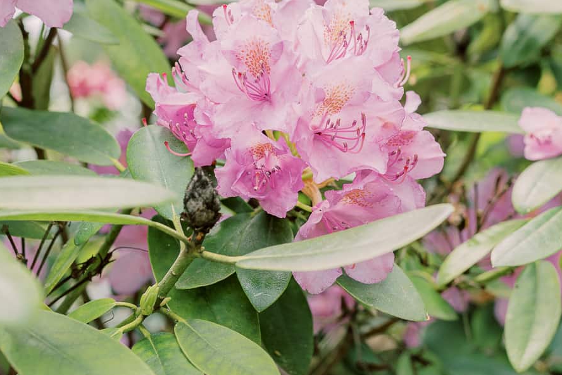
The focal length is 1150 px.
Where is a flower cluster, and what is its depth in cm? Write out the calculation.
Location: (303, 112)
Edges: (194, 12), (412, 208)
Apparent size = sqrt((412 - 194)**2 + (208 - 12)**2) = 293 px
Actual size ~ 13.1 cm
Depth = focal length * actual size / apparent size = 1150 * 13.1 / 293 = 51.4 cm
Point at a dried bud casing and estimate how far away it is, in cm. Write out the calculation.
Location: (202, 201)
Edges: (201, 235), (203, 166)
Apparent size = sqrt((203 - 201)**2 + (235 - 166)**2) = 69 px
Actual size ~ 2.9 cm
Depth = focal length * actual size / apparent size = 1150 * 2.9 / 69 = 48.3 cm
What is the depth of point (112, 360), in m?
0.45
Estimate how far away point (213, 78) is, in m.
0.52
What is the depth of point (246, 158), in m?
0.51
